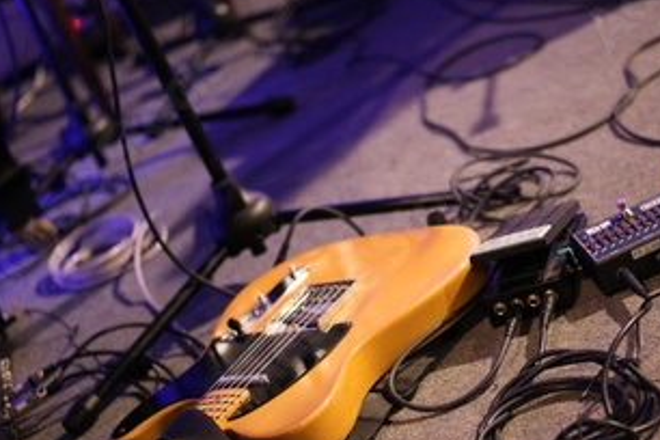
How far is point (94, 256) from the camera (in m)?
2.213
